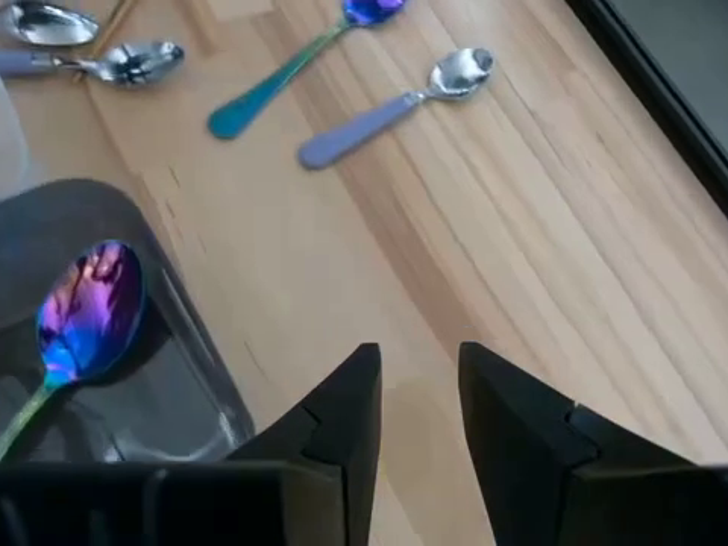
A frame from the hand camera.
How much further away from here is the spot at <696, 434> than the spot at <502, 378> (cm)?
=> 22.5
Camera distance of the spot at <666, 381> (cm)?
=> 31.9
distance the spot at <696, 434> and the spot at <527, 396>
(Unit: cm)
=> 31.3
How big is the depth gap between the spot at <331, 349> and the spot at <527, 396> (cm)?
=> 19.8
